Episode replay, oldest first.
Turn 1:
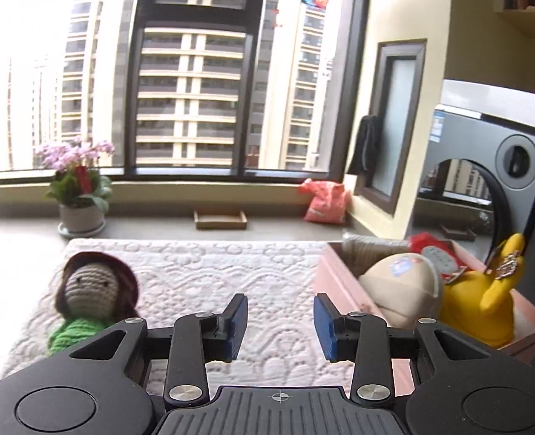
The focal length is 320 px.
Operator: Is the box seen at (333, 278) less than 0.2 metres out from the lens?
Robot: no
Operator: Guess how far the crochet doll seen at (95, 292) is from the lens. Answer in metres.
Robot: The depth is 0.23 metres.
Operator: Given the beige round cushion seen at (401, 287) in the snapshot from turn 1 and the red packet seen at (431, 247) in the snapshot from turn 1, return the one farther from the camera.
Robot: The red packet is deeper.
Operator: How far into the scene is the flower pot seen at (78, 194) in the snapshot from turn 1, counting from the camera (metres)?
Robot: That's 1.41 metres.
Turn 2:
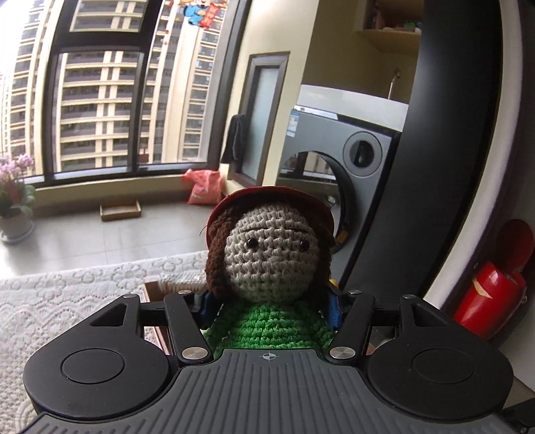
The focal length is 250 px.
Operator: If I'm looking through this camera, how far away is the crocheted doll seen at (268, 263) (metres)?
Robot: Maybe 0.11 metres.
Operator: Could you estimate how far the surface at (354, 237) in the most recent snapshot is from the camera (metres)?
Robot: I'd estimate 1.02 metres.
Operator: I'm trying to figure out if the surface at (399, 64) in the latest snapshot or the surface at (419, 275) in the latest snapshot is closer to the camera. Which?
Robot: Going with the surface at (419, 275) in the latest snapshot.
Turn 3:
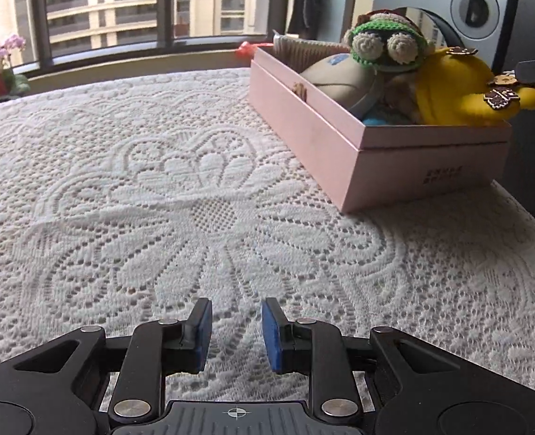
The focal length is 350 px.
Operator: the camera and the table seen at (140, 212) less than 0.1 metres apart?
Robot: no
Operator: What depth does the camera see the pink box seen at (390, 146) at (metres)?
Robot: Roughly 0.22 metres.
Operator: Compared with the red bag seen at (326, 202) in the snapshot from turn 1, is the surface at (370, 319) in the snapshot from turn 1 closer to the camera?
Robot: yes
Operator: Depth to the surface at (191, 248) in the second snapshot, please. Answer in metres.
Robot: Roughly 1.35 metres from the viewpoint.
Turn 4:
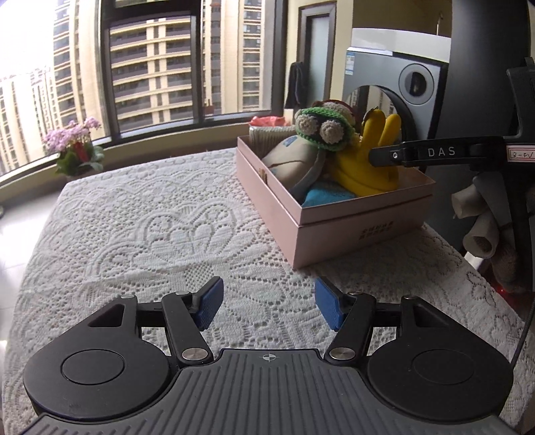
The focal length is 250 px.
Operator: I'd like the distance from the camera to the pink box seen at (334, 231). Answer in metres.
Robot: Depth: 0.22 metres.
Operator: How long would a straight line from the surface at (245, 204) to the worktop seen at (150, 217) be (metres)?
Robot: I'd say 0.12 metres.
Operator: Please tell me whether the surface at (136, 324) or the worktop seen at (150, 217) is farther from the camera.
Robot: The worktop seen at (150, 217), it's more distant.
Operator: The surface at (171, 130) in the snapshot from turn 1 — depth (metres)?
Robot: Its depth is about 1.80 metres.
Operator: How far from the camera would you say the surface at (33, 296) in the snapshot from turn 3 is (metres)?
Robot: Depth: 0.16 metres.
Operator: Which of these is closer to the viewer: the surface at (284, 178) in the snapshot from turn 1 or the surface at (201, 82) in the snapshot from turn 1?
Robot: The surface at (201, 82) in the snapshot from turn 1 is closer to the camera.
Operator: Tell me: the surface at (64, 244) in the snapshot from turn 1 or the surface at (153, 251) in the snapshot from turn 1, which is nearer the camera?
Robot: Going with the surface at (153, 251) in the snapshot from turn 1.
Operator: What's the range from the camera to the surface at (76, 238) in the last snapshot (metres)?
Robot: Approximately 0.25 metres.
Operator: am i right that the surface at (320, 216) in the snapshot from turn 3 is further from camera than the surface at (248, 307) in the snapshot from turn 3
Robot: yes
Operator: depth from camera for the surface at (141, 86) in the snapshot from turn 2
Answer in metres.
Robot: Somewhere near 1.37 metres.
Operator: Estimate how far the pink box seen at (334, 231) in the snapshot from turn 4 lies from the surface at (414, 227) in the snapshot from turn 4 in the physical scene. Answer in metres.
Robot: About 0.14 metres.
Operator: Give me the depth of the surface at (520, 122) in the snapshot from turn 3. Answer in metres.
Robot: Maybe 0.82 metres.
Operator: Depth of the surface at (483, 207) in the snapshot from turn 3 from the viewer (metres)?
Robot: Estimated at 0.28 metres.
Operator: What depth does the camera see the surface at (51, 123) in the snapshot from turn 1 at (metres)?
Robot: I'd say 1.58 metres.
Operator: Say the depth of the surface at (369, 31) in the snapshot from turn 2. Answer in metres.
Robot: The camera is 1.15 metres from the surface at (369, 31) in the snapshot from turn 2.
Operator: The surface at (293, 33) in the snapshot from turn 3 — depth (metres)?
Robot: The depth is 1.80 metres.
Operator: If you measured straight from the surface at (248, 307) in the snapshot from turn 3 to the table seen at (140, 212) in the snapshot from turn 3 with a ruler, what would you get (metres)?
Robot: Looks like 0.10 metres.
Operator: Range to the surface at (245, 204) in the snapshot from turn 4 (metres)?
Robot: I'd estimate 0.32 metres.
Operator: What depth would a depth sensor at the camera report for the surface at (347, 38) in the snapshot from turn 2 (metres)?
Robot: That's 1.19 metres.
